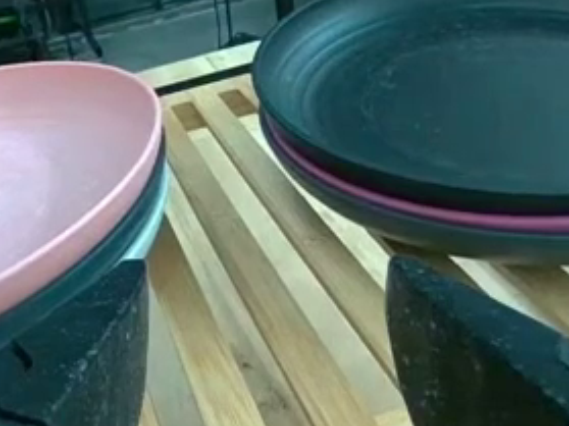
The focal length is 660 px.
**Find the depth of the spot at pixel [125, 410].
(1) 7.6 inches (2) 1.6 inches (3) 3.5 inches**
3

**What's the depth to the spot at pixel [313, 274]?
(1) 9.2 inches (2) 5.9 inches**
1

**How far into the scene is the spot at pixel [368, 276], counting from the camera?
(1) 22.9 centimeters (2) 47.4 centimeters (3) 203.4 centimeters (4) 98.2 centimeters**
1

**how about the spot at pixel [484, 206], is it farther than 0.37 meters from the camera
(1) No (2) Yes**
1

